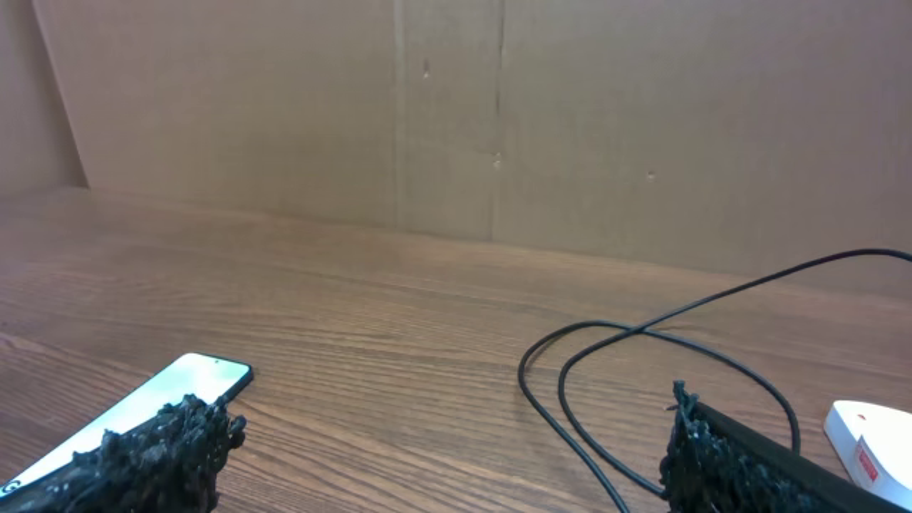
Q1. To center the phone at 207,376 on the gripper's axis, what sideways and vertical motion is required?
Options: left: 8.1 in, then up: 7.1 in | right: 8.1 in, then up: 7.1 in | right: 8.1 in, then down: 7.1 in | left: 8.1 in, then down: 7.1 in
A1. left: 8.1 in, then down: 7.1 in

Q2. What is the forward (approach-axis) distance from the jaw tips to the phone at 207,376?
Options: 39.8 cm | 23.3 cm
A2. 23.3 cm

